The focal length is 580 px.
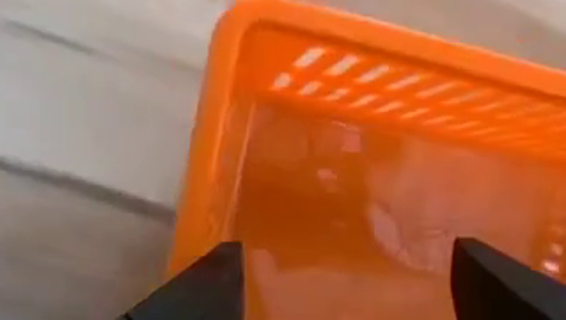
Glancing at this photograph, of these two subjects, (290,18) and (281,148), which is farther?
(281,148)

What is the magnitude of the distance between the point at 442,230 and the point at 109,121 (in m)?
0.097

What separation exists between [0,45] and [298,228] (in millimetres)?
89

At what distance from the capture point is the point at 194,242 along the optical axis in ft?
0.346

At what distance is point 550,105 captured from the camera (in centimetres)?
11.8

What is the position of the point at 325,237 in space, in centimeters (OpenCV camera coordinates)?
(1.2, 2.1, 16.1)

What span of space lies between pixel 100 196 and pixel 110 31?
0.043 meters

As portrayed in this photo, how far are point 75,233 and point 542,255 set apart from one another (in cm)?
13.5

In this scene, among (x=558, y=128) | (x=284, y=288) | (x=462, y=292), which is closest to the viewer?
(x=462, y=292)

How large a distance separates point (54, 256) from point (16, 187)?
0.020 m

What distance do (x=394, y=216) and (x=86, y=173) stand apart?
0.085m

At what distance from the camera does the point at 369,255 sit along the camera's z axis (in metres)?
0.163

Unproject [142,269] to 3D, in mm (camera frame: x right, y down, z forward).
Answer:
(-37, 29, 155)

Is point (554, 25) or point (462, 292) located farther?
point (554, 25)

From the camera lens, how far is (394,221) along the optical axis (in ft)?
0.537

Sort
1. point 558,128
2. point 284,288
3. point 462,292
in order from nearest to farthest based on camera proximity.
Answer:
point 462,292
point 558,128
point 284,288

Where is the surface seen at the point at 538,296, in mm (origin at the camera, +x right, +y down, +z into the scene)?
(36, 19, 79)

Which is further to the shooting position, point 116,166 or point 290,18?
point 116,166

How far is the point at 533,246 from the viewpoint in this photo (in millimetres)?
172

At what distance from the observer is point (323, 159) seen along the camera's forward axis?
159 mm

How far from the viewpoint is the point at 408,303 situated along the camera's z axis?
16.7 cm

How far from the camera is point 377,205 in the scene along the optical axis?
0.162 metres

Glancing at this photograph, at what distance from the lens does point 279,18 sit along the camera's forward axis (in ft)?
0.331
